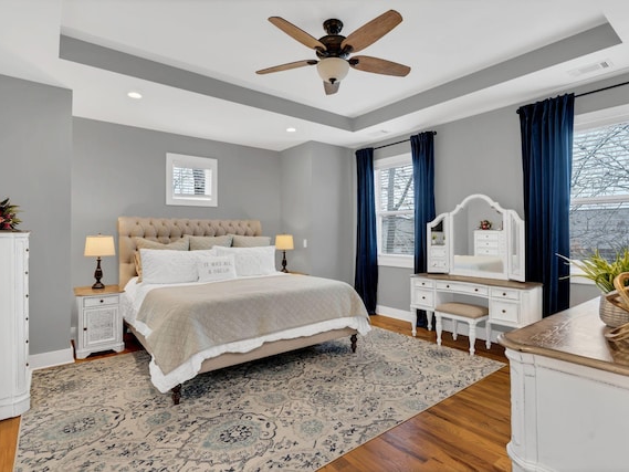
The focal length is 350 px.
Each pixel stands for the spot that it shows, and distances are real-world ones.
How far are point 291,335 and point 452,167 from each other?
295 cm

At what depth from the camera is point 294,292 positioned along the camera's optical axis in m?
3.29

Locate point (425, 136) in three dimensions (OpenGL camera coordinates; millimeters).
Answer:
(1460, 1312, -4679)

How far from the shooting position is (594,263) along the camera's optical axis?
1.48 meters

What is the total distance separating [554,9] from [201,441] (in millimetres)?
3763

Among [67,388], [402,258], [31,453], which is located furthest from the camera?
[402,258]

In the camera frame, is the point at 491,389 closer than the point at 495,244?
Yes

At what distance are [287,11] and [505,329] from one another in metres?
3.81

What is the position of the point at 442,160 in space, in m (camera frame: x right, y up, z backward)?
(1.67, 0.98, -4.62)

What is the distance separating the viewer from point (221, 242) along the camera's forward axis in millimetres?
4791

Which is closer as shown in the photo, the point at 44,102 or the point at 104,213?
the point at 44,102

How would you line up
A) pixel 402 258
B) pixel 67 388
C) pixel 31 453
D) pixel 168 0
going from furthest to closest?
pixel 402 258
pixel 67 388
pixel 168 0
pixel 31 453

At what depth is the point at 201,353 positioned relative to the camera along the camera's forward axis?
267cm

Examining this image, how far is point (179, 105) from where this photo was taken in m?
3.81

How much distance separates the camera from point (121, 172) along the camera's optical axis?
4.44m

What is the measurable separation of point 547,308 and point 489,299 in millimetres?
537

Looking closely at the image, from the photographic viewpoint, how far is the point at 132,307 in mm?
3599

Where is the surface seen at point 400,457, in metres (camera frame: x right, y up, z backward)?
(0.49, -1.26, -2.02)

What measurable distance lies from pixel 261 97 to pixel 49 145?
2.12 meters

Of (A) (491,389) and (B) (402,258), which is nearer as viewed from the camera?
(A) (491,389)

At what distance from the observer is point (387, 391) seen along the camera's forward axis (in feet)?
9.24

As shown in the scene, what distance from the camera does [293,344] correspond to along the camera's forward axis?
10.7ft

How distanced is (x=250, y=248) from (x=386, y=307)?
2.28 metres
